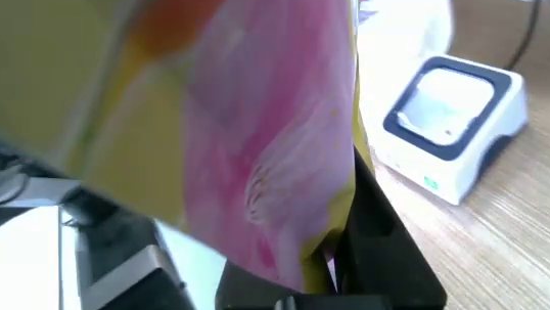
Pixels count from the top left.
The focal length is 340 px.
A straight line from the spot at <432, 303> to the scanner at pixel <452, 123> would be 10.7 in long.
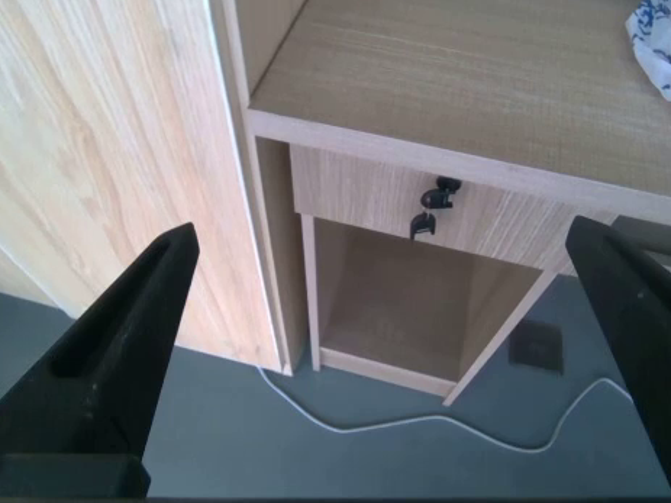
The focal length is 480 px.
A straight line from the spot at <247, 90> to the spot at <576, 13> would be 13.2 in long.
